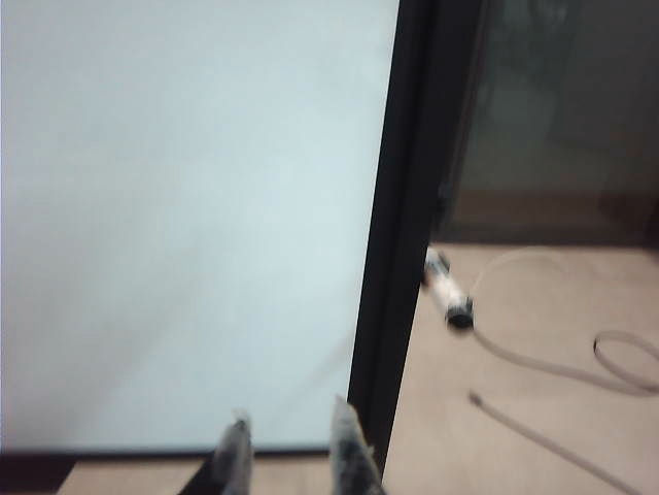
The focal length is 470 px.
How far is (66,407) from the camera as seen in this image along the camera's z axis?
0.340 meters

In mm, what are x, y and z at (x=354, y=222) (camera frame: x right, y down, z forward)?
(12, -15, 296)

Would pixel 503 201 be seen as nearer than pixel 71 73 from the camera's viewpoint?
No

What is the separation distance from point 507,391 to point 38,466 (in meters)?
1.302

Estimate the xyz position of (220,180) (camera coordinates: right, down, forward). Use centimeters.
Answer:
(-6.7, -3.8, 27.5)

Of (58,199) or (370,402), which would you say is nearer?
(58,199)

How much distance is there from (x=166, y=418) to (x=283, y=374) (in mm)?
94

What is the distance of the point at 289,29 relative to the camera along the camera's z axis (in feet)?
0.792

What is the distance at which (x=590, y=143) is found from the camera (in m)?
1.986

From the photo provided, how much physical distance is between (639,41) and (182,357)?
83.49 inches

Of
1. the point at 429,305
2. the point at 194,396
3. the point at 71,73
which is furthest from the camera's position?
the point at 429,305

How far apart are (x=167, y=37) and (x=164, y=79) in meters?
0.021

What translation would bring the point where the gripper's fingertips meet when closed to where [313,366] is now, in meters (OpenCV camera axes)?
(-0.007, 0.052, 0.250)

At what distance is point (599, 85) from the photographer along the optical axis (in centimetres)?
186.1

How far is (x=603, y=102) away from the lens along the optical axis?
1.901 m

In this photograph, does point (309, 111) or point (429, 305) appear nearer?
point (309, 111)

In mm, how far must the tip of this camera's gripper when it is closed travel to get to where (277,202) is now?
201

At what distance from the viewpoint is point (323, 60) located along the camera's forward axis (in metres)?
0.250

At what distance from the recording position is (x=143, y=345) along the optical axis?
1.058 feet

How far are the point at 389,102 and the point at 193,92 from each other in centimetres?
10.7

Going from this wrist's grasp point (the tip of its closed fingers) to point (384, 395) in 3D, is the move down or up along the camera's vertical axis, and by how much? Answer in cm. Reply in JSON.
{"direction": "down", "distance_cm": 7.4}

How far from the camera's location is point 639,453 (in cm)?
123.6

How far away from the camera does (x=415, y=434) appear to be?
1224 mm

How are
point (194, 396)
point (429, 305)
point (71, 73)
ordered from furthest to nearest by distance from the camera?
point (429, 305) → point (194, 396) → point (71, 73)

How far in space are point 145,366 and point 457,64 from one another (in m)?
0.279

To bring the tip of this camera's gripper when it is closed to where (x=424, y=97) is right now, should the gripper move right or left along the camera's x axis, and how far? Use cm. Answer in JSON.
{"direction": "right", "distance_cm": 5.6}

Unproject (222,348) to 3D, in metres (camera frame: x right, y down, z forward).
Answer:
(-0.079, 0.072, 0.330)
